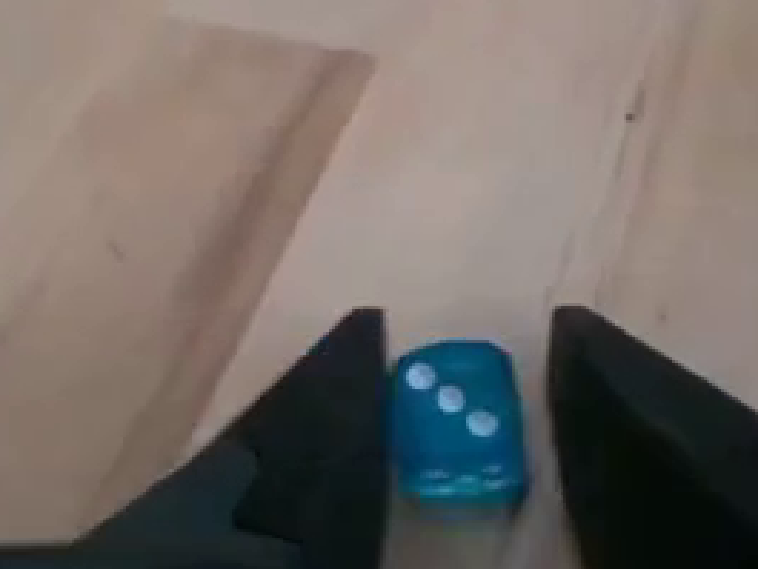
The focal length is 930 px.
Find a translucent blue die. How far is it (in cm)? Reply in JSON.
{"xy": [456, 427], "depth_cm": 9.0}
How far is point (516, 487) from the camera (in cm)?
8.9
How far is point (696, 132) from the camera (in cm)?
11.0
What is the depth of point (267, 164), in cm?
11.9
